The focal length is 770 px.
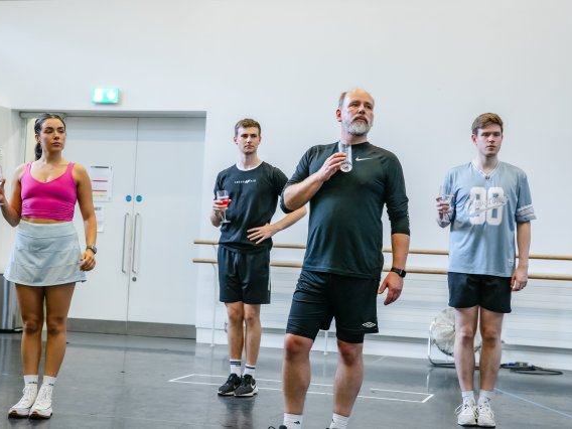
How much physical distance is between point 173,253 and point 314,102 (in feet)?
7.34

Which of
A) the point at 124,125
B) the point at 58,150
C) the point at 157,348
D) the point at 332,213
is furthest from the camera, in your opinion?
the point at 124,125

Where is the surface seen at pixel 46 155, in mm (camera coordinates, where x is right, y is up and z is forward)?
(-1245, 307, 3974)

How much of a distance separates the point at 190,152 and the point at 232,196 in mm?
3481

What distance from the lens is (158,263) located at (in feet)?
27.4

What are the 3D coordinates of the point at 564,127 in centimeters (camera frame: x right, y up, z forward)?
(263, 82, 729)

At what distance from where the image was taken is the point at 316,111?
307 inches

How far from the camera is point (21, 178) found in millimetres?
3990

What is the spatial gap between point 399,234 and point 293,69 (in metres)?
4.82

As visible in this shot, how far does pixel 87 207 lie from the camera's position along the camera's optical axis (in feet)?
13.2

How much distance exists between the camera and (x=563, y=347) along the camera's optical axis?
23.5 ft

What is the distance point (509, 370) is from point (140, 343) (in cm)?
348

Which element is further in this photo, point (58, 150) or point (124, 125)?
point (124, 125)

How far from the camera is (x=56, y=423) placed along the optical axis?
3660 mm

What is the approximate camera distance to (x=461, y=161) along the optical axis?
748cm

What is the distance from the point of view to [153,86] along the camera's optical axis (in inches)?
321

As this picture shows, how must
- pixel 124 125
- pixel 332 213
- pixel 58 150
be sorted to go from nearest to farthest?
pixel 332 213, pixel 58 150, pixel 124 125

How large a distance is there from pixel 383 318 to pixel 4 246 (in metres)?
4.28

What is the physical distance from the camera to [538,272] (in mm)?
7239

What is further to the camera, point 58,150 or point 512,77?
point 512,77

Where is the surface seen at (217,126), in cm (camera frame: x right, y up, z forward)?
(-72, 92, 799)

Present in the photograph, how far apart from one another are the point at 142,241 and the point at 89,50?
216 cm

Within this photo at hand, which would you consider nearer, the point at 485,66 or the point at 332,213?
the point at 332,213
